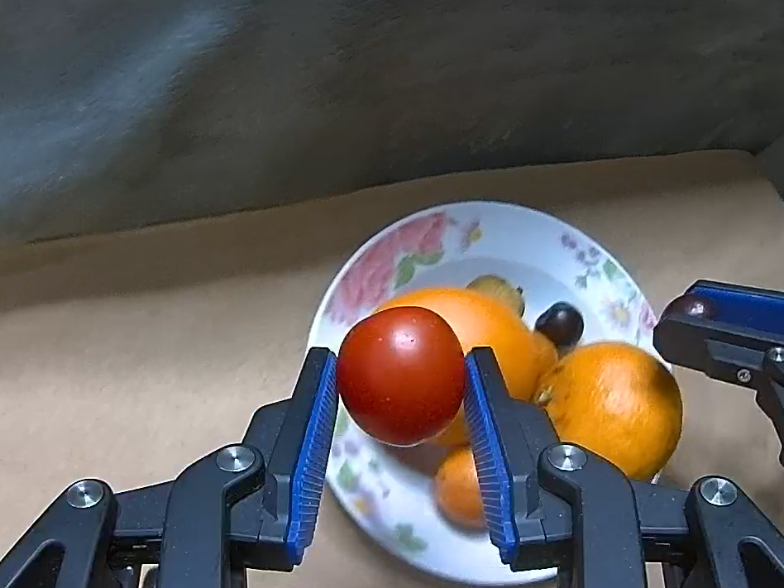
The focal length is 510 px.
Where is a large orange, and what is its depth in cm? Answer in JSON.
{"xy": [610, 399], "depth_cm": 17.6}
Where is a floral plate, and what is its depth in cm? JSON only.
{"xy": [450, 243], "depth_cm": 25.1}
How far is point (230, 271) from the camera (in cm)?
23.9
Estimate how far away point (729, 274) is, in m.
0.303
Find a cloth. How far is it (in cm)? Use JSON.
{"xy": [174, 355], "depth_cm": 21.7}
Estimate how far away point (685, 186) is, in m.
0.327
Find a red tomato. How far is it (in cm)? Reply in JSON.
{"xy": [399, 362], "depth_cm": 10.5}
